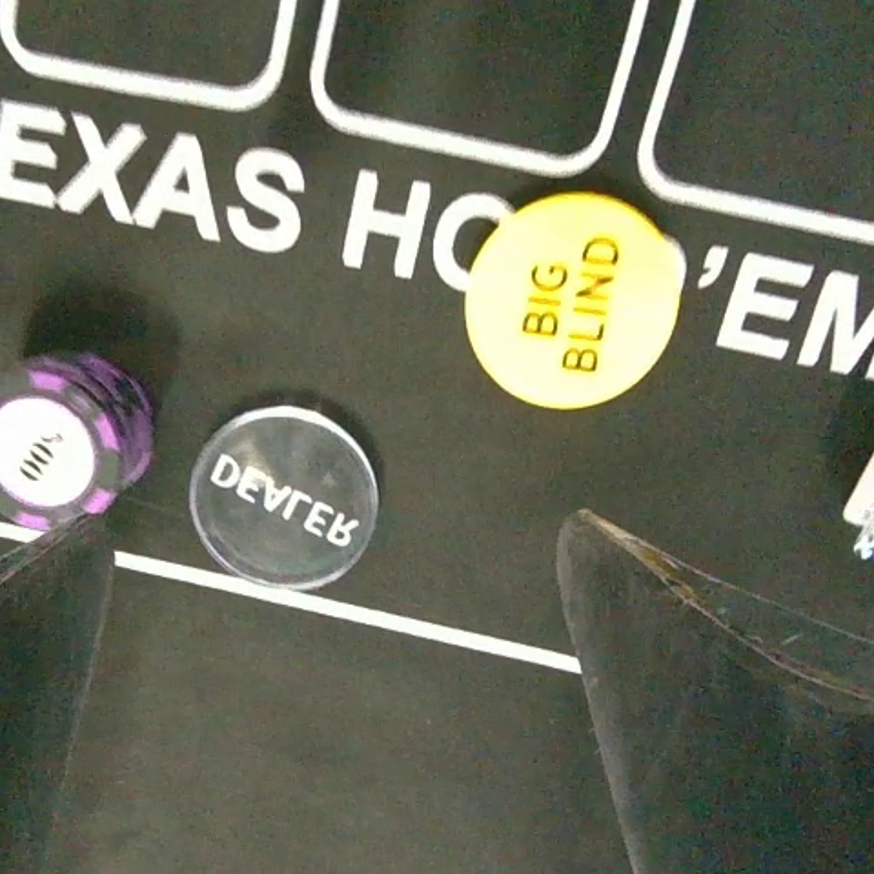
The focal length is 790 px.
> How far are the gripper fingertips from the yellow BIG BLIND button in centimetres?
9.0 cm
